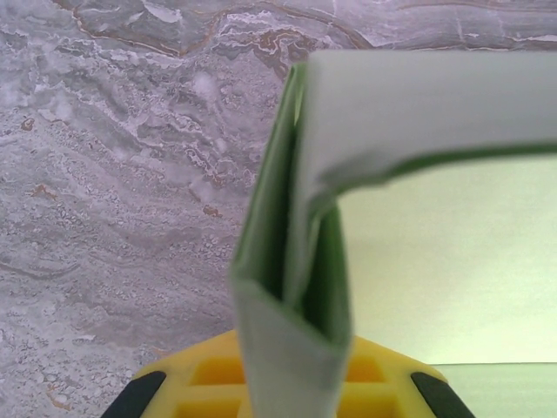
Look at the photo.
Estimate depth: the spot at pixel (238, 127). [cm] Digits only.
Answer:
22.6
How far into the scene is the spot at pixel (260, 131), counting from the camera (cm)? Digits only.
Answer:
22.7
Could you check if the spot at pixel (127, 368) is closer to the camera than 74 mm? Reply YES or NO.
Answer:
NO
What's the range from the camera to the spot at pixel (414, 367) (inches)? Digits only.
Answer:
2.5
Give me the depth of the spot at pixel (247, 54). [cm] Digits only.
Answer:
24.6
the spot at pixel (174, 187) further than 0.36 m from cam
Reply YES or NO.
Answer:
NO
